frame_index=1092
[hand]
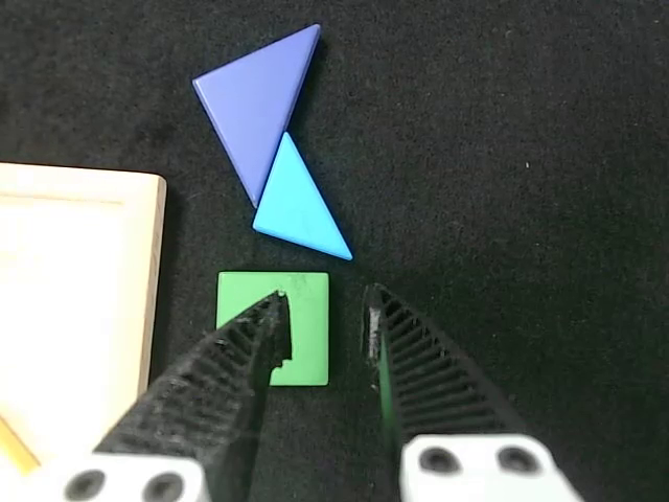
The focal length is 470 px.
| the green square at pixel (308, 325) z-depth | 6 in |
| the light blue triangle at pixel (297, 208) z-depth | 6 in |
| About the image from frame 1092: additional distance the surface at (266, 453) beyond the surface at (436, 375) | 2 in |
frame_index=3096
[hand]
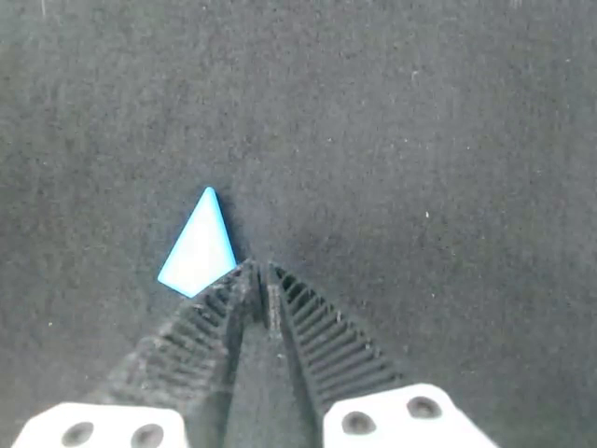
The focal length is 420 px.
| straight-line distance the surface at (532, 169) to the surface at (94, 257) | 6 in |
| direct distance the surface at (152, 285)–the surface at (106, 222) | 1 in |
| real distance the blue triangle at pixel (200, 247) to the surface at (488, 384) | 4 in |
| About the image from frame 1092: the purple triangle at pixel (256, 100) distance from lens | 6 in |
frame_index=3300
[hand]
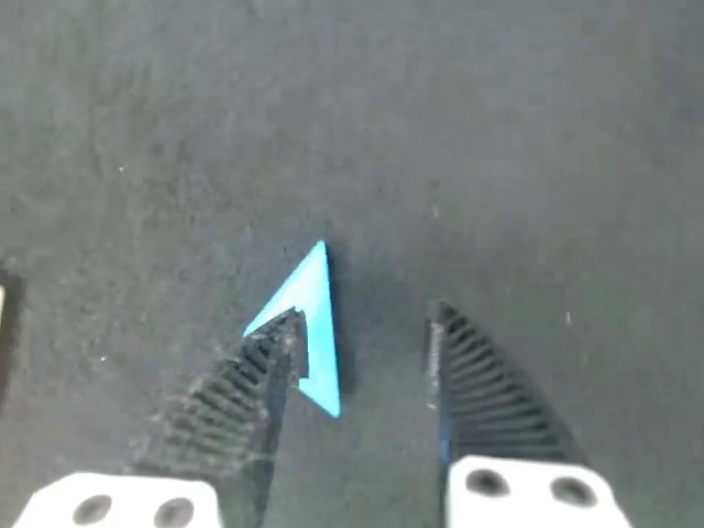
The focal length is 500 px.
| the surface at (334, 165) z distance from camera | 5 in |
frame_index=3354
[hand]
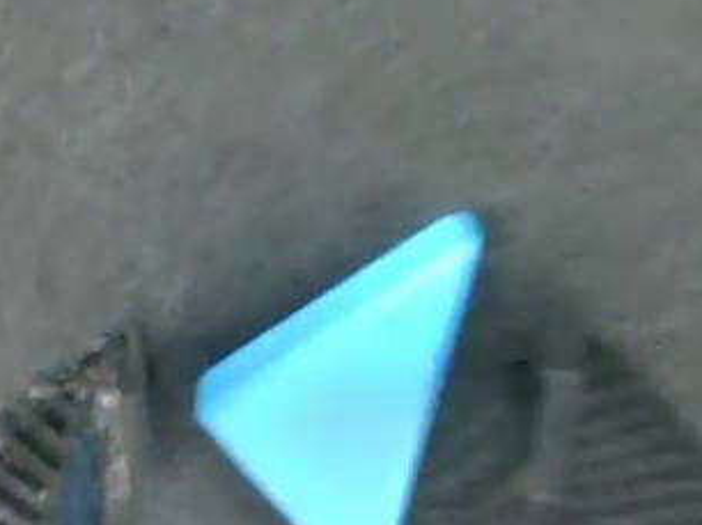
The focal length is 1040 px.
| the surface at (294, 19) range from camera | 4 in |
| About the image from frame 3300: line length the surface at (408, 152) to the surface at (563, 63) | 2 in |
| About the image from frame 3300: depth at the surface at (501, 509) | 3 in |
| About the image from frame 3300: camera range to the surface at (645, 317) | 6 in |
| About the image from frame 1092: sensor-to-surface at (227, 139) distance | 6 in |
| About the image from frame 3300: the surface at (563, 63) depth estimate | 5 in |
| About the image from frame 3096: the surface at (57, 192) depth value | 6 in |
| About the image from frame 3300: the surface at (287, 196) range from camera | 5 in |
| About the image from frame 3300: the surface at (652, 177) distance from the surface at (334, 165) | 4 in |
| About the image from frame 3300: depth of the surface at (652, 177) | 6 in |
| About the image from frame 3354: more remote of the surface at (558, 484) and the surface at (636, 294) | The surface at (636, 294) |
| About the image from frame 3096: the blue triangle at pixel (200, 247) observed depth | 6 in |
